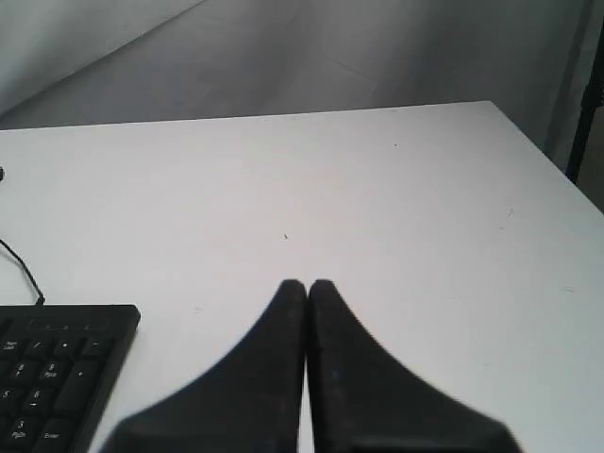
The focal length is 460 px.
measured depth of the spot at (160, 369) ... 12.7 inches.
direct distance the spot at (160, 369)–the spot at (374, 355) ... 11.0 inches.
sensor-to-spot at (185, 380) distance ... 12.3 inches.
measured distance the spot at (450, 222) to the spot at (185, 380) ... 10.8 inches.
estimated depth of the spot at (184, 164) ... 22.6 inches.
the spot at (450, 222) depth (from camera) ... 17.4 inches.
the spot at (484, 141) camera distance ... 22.8 inches.
distance from camera to the spot at (69, 228) ... 18.5 inches.
